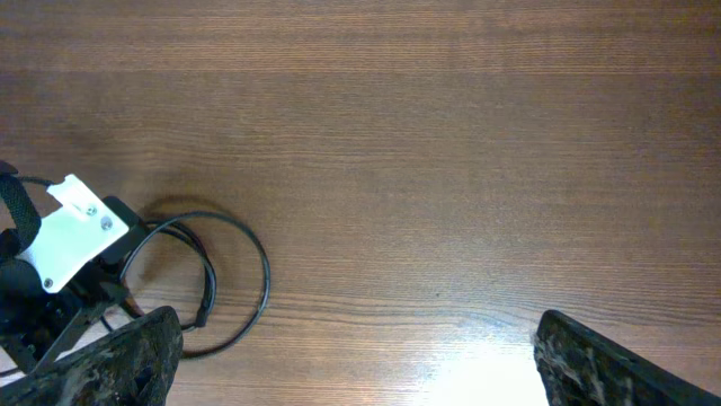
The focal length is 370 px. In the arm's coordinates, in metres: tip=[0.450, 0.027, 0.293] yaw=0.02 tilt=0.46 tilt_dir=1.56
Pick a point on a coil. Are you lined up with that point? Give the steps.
Coil: pixel (266, 277)
Where the gripper would land: (354, 242)
Gap right in the image ≈ -0.096 m
Gap up in the image ≈ -0.038 m
Image right, in the arm's axes = (cos(yaw), sin(yaw)) = (cos(0.02), sin(0.02)) = (1.000, 0.020)
Image up, in the arm's axes = (-sin(yaw), cos(yaw)) = (-0.020, 1.000)
Move = gap right × image right + gap up × image up = -0.096 × (1.000, 0.020) + (-0.038) × (-0.020, 1.000) = (-0.095, -0.040) m
Goal = tip + move = (0.450, 0.027) + (-0.095, -0.040) = (0.355, -0.013) m
Distance to move = √((-0.095)² + (-0.040)²) = 0.103 m
Lined up (within 0.02 m)? 0.103 ≥ 0.02, so no
